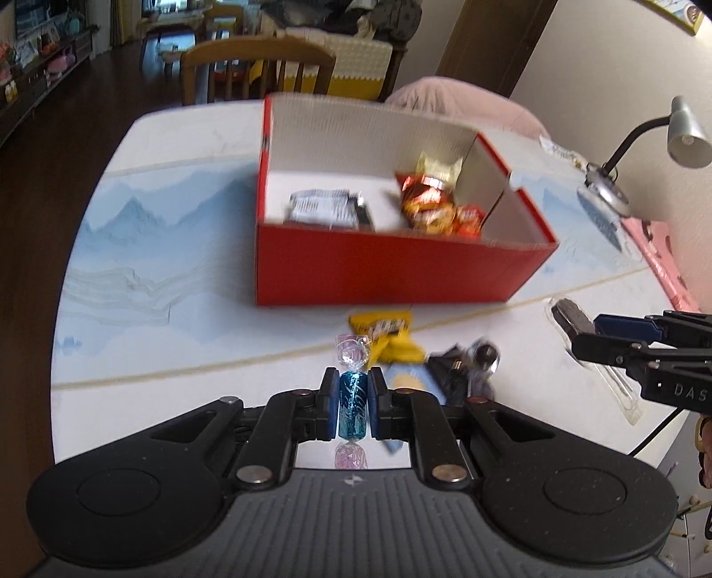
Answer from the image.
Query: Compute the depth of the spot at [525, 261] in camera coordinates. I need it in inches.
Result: Roughly 11.2 inches.
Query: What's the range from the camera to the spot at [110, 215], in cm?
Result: Close to 30.6 centimetres.
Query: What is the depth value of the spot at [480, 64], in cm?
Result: Close to 192.3 centimetres.
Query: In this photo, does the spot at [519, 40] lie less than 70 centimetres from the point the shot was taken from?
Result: no
